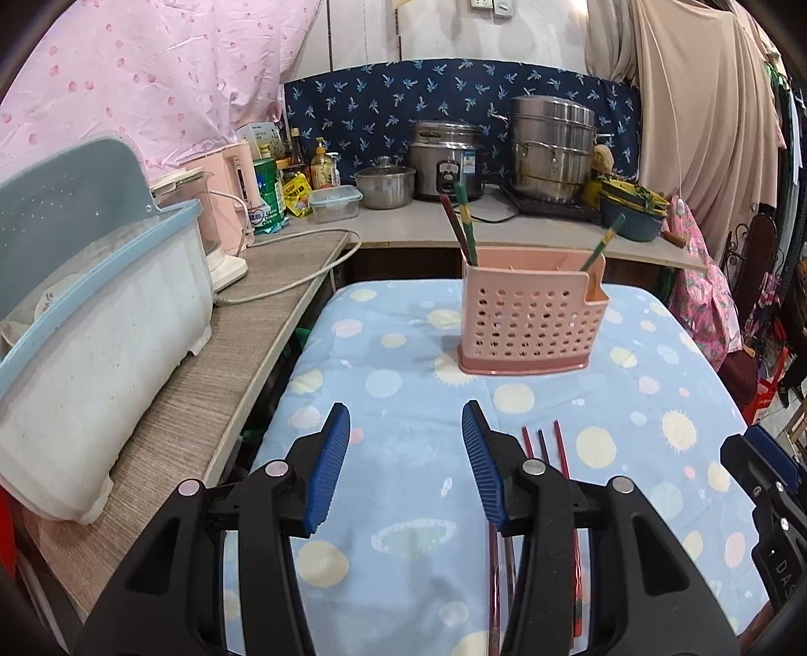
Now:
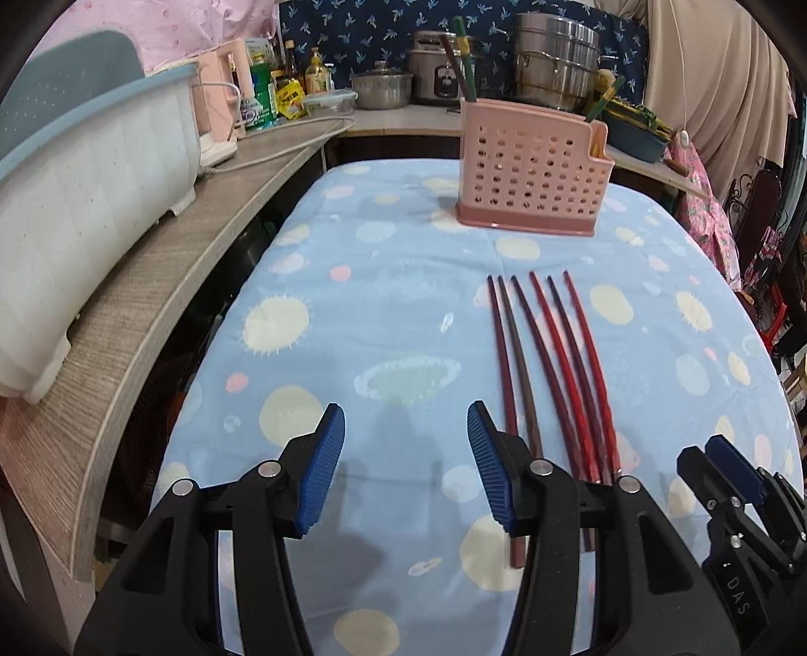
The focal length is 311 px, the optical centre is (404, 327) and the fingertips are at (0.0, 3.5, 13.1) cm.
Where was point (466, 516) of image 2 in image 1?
[457, 633]
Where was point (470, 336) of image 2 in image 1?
[466, 498]
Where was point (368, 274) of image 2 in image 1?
[379, 436]
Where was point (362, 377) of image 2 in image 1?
[377, 535]
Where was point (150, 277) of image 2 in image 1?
[182, 434]
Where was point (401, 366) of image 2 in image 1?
[409, 527]
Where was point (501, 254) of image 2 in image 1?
[498, 409]
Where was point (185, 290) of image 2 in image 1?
[220, 458]
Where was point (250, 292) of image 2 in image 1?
[273, 448]
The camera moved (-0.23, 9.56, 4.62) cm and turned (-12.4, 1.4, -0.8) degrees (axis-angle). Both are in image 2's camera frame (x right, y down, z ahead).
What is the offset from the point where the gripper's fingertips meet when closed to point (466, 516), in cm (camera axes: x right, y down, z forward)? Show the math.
Same point in image 1: (457, 633)
Lens distortion: too large to triangulate
Depth by eye ≈ 15.3 cm
Right of the camera ≈ 3.6 cm
Down from the camera ≈ 10.9 cm
From the fingertips = (right, down, depth) - fingertips = (3.6, 10.9, 15.3) - (0.0, 3.5, 13.1) = (3.6, 7.4, 2.2) cm
Is that point where the fingertips would close? no
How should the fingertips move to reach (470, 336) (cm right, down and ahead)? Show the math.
Same point in image 1: (466, 498)
Lens distortion: too large to triangulate
Depth by eye ≈ 23.9 cm
Right of the camera ≈ 5.2 cm
Down from the camera ≈ 0.8 cm
From the fingertips = (right, down, depth) - fingertips = (5.2, 0.8, 23.9) - (0.0, 3.5, 13.1) = (5.2, -2.7, 10.8) cm
Is that point where the fingertips would close? no
